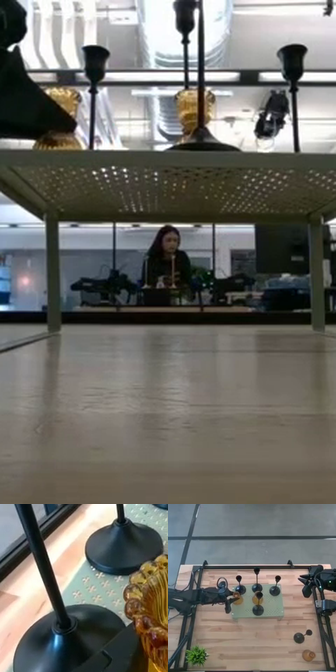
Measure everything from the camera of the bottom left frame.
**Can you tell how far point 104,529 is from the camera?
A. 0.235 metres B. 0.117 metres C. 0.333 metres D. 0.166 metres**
A

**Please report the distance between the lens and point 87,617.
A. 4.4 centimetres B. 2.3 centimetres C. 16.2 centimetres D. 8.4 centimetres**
C

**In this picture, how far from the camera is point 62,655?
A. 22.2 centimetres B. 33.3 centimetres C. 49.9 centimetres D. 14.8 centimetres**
D

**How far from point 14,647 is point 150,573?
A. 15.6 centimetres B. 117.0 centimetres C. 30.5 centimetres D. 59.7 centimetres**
C

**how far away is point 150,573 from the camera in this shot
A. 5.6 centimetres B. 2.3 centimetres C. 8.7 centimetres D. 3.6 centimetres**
C

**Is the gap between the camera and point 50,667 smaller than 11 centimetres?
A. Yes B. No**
B

